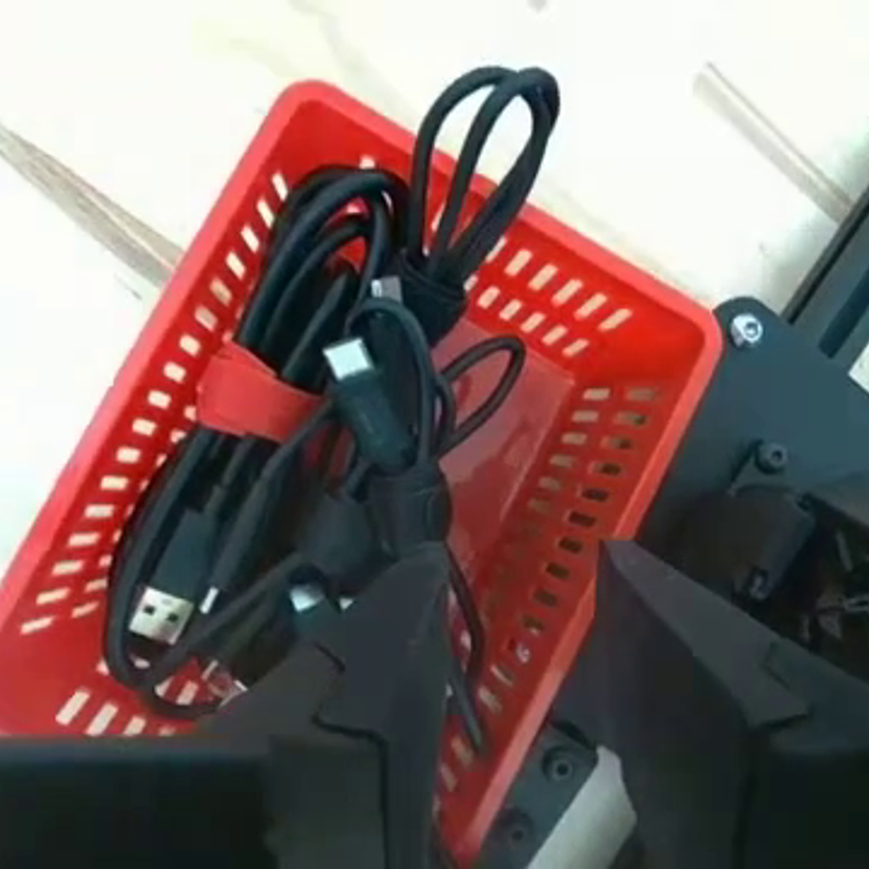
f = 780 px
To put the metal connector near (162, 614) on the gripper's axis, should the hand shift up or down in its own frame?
down
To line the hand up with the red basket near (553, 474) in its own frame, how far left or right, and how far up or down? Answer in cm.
1.7 to the right / 2.9 down
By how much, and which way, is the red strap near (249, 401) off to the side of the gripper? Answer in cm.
5.6 to the left
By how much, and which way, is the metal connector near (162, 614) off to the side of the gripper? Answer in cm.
7.8 to the left
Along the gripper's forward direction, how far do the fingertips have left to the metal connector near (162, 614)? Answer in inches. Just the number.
2.3
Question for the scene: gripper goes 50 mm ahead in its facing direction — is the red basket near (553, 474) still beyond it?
yep
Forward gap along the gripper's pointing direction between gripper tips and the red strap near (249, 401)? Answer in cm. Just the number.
6.8
